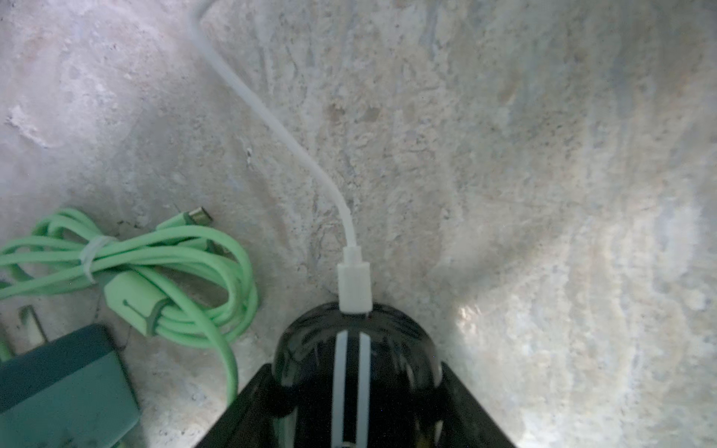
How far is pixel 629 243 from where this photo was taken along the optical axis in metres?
0.09

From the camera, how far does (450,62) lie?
8.8 cm

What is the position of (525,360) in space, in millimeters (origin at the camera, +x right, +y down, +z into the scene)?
(64, 46, 93)

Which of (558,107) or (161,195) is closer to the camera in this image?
(558,107)

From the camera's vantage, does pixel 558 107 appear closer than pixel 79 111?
Yes

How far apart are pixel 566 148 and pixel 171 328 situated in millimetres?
150

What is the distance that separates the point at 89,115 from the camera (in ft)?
0.35

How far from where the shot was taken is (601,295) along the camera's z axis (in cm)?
8.8

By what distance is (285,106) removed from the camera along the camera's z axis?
3.77 inches

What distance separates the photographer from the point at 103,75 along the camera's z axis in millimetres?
104

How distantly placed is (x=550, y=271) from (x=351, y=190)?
0.08m

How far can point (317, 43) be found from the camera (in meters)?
0.09

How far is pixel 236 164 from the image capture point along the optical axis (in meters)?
0.10

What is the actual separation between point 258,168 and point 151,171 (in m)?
0.05

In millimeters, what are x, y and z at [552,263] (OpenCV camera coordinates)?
(70, 12, 89)

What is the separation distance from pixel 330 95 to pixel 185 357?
12.0 cm

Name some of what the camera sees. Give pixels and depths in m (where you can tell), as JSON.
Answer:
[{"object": "electric shaver", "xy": [391, 349]}, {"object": "coiled green cable", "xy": [174, 252]}, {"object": "white plug", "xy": [354, 285]}, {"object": "bench", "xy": [543, 194], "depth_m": 0.088}]
